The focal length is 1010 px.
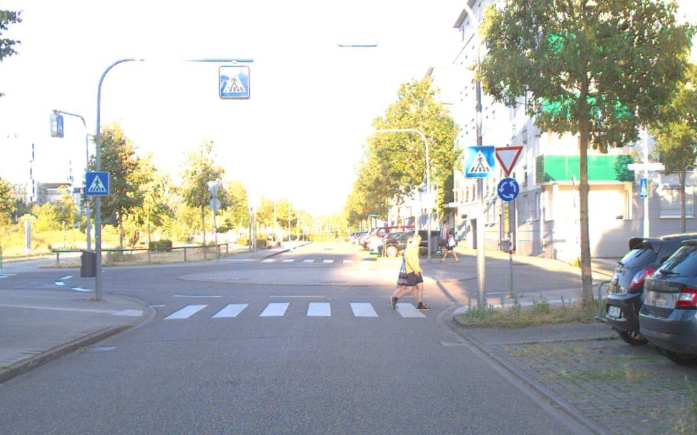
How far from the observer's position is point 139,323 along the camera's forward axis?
65.3ft

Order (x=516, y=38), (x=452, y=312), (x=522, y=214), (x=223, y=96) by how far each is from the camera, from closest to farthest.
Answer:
1. (x=516, y=38)
2. (x=452, y=312)
3. (x=223, y=96)
4. (x=522, y=214)

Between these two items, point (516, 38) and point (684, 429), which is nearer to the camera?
point (684, 429)

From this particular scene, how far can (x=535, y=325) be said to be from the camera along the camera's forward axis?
17.3 m

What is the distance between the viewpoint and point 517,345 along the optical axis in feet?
47.9

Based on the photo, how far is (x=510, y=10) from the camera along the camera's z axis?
779 inches

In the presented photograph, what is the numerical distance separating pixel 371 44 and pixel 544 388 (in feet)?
33.4

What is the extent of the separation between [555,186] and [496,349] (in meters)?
34.8

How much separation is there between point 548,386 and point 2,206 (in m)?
58.2

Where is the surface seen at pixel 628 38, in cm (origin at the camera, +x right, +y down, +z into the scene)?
(527, -323, 1898)

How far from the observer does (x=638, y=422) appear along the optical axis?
833cm

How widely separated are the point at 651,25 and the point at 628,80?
1.10 metres

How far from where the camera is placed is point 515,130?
57139mm

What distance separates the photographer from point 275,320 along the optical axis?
1997cm

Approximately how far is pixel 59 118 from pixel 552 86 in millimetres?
25520

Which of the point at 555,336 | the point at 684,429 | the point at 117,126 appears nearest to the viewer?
the point at 684,429

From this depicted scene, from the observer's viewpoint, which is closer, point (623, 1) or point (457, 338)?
point (457, 338)

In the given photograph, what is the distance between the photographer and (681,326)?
1072 cm

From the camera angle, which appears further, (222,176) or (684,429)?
(222,176)

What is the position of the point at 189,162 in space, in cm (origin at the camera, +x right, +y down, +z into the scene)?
(-899, -297, 5736)

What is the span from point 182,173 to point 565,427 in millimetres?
50623

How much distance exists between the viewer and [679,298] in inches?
424

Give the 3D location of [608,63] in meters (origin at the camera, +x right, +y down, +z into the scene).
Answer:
(4.36, -2.47, 16.90)
